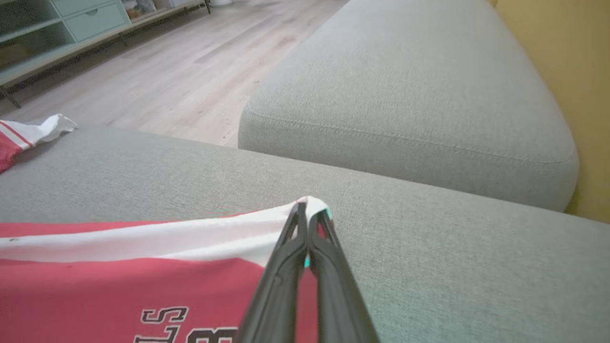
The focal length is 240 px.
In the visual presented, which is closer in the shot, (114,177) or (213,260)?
(213,260)

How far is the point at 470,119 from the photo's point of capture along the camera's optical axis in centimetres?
33.1

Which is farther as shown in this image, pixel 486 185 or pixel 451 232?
pixel 486 185

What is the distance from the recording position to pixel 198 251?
0.158 metres

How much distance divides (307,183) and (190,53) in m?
1.883

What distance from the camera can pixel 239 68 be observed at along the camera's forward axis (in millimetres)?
1397

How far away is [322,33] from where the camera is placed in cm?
60.0

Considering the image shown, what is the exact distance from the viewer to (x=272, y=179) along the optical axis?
24.5 centimetres

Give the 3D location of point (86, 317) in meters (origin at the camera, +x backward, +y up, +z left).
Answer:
(-0.142, -0.080, 0.139)

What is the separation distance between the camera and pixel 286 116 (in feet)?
1.307

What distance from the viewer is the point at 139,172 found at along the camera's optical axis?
0.261m

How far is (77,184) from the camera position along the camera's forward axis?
25.2cm

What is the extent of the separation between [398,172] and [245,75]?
1243mm

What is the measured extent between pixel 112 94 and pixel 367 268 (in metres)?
1.732

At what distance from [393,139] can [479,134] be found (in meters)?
0.113

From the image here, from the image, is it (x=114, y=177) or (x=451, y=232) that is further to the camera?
(x=114, y=177)

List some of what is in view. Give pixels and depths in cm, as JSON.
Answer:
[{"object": "wooden floor", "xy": [190, 71], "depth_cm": 143.0}]

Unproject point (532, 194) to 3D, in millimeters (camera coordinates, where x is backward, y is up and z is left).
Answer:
(-316, -4, -316)
